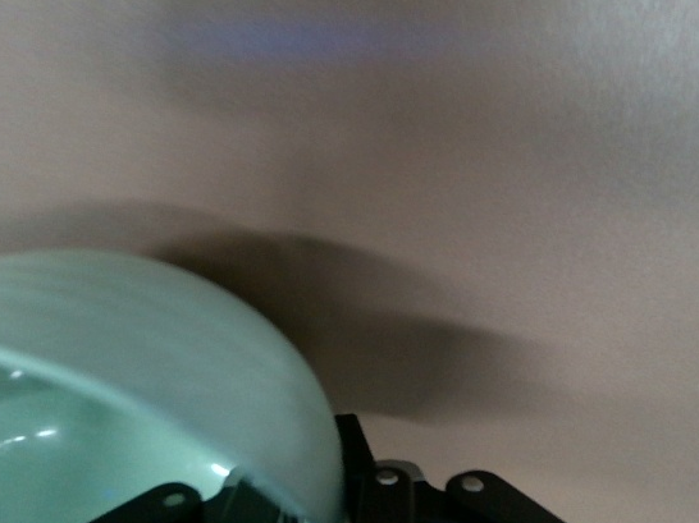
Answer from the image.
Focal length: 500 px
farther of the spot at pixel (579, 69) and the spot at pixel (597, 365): the spot at pixel (597, 365)
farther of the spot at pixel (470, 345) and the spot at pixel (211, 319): the spot at pixel (470, 345)
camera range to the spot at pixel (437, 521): 11 cm
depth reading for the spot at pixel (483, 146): 12 cm
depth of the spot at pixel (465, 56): 11 cm
